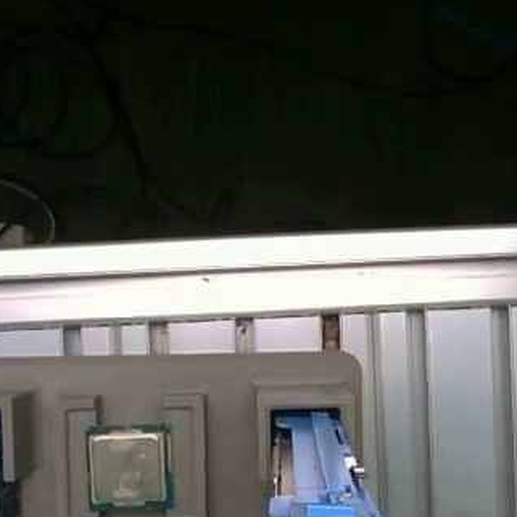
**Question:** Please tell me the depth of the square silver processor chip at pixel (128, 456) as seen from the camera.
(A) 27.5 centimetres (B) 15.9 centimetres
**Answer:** A

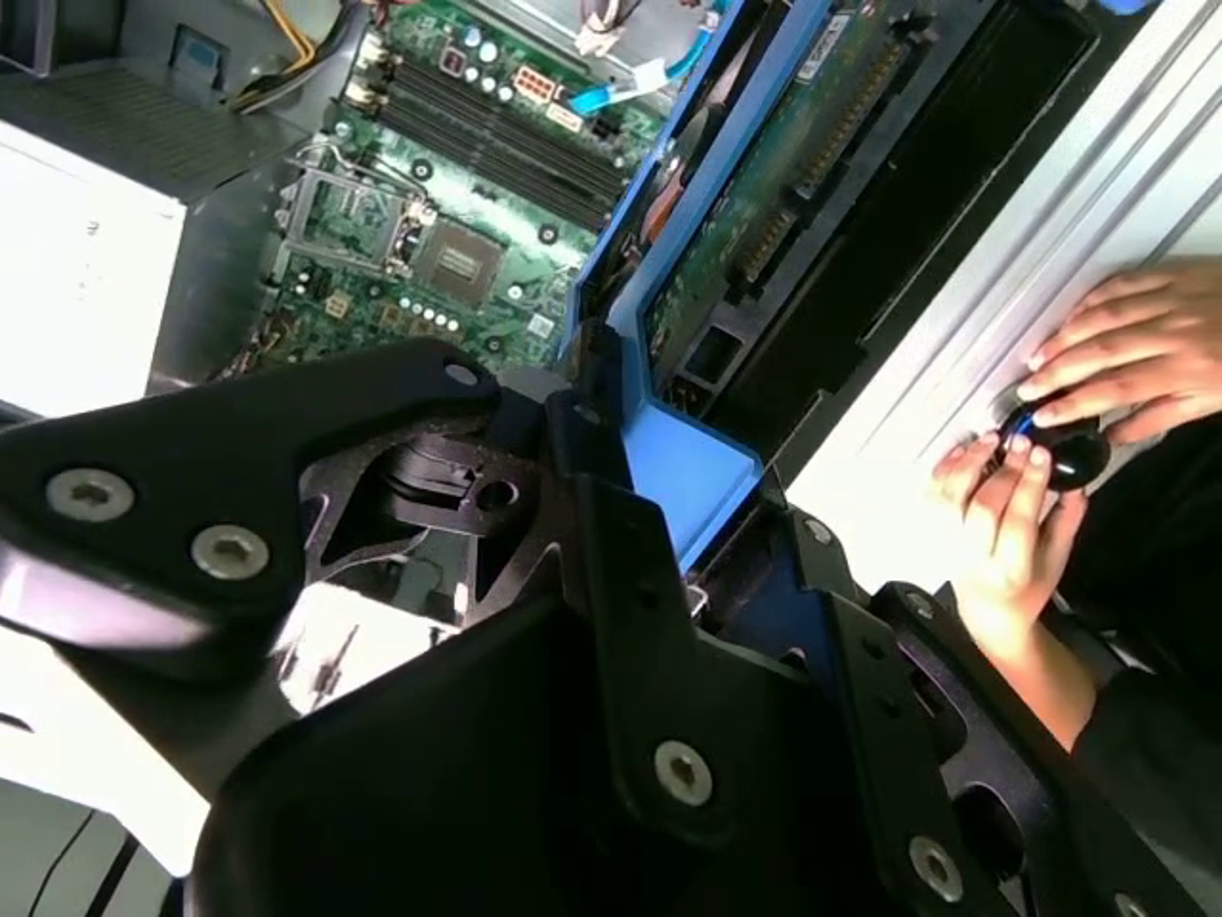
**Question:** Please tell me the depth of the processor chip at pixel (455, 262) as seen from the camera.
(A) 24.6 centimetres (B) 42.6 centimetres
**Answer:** B

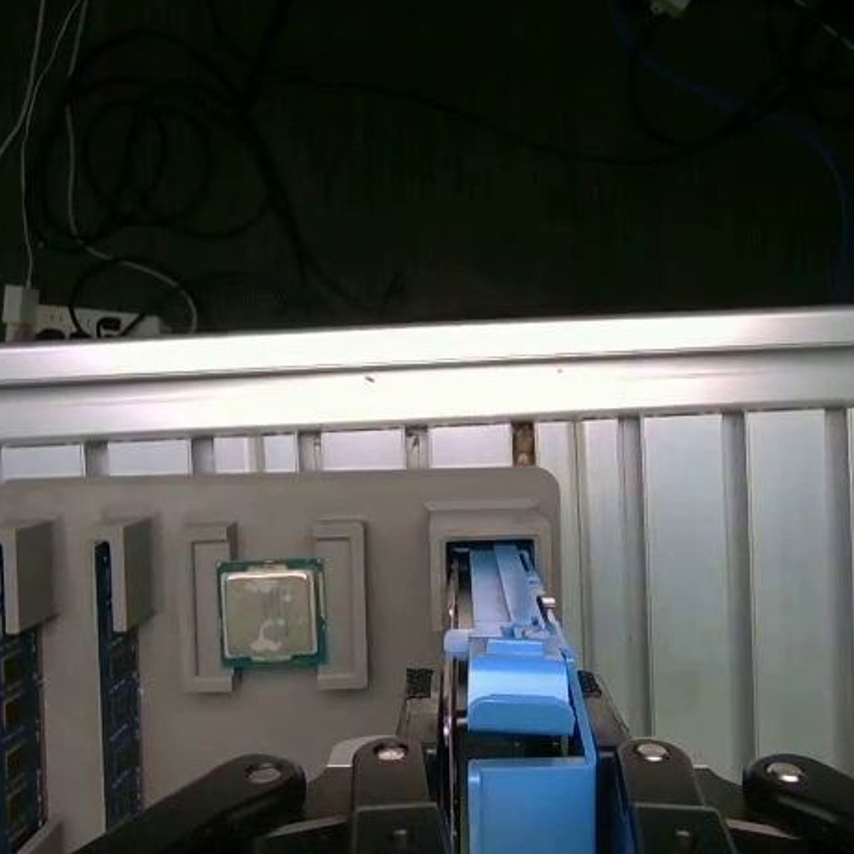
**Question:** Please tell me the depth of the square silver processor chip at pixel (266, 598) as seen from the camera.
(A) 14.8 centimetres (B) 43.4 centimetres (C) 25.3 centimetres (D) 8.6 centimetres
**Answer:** C

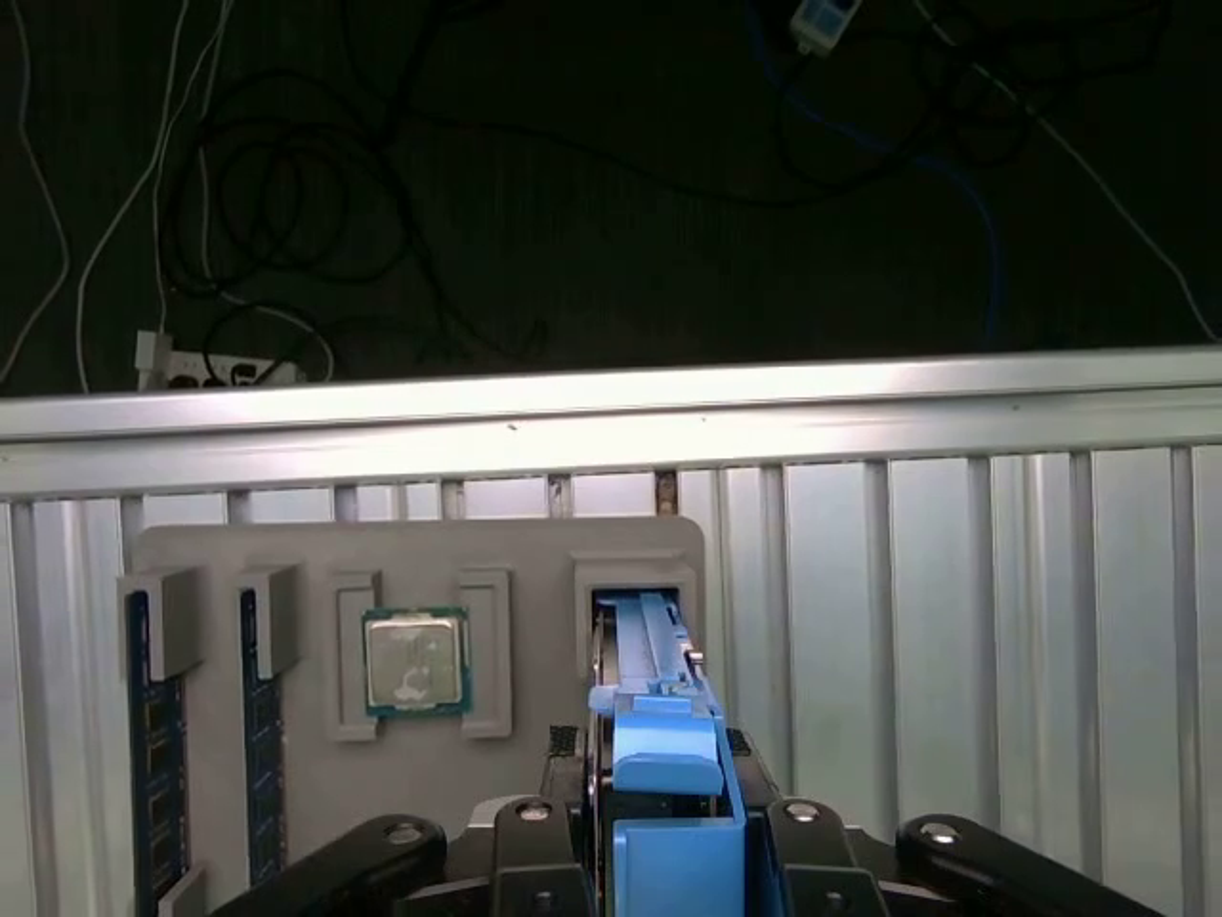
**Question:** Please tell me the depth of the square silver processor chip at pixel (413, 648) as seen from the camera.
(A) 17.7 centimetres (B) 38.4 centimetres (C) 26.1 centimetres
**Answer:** C

